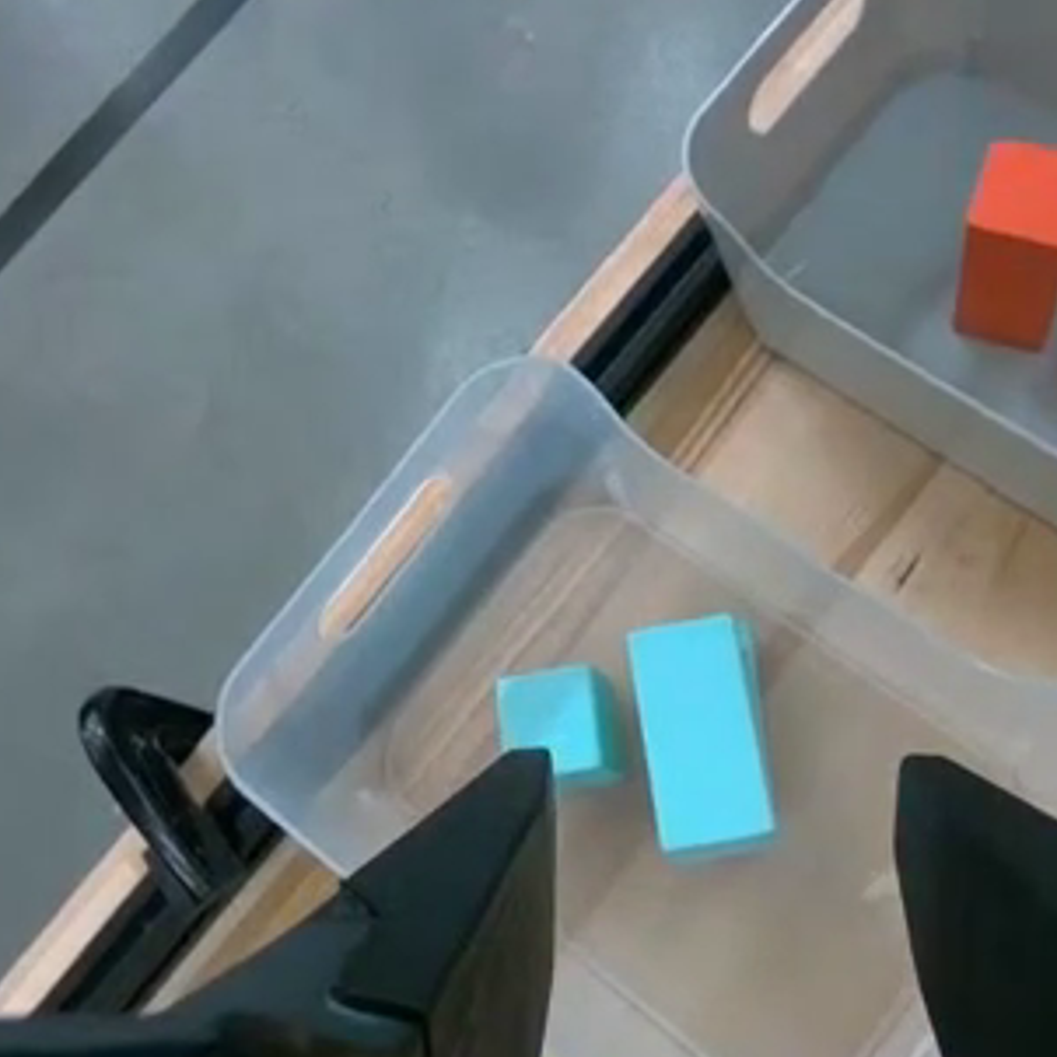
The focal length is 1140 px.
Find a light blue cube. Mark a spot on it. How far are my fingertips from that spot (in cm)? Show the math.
Where the fingertips would meet: at (760, 815), depth ≈ 11.0 cm
Light blue cube: at (558, 705), depth ≈ 31.9 cm
Forward = object depth - fingertip depth = 31.9 - 11.0 = 20.9 cm
Right of the fingertips ≈ -3.7 cm
Down from the fingertips ≈ 0.6 cm
Distance = sqrt(forward^2 + right^2 + down^2) = sqrt(20.9^2 + (-3.7)^2 + 0.6^2) = 21.2 cm
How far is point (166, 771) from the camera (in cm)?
35.1
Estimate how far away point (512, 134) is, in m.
1.463
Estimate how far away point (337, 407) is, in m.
1.397
